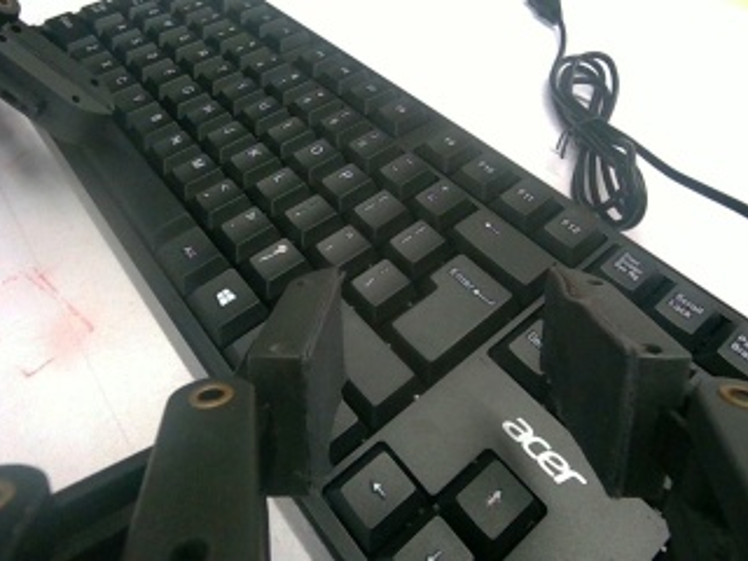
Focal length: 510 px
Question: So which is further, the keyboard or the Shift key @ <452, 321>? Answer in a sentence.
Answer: Between the keyboard and the Shift key @ <452, 321>, the object deeper in the scene is the keyboard.

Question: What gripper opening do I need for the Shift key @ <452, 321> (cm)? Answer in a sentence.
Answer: The Shift key @ <452, 321> has a width of 2.0 centimetres.

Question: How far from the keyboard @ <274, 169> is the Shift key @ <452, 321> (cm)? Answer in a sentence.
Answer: Measured point to point, the Shift key @ <452, 321> and the keyboard @ <274, 169> are 9.1 centimetres apart.

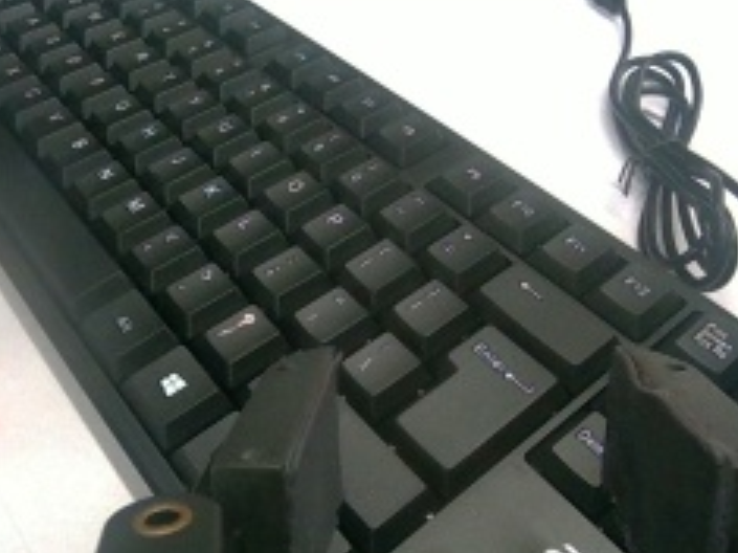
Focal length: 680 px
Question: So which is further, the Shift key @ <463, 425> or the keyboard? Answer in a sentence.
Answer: Between the Shift key @ <463, 425> and the keyboard, the object deeper in the scene is the keyboard.

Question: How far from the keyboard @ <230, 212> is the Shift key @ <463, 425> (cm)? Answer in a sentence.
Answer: Measured point to point, the Shift key @ <463, 425> and the keyboard @ <230, 212> are 9.2 centimetres apart.

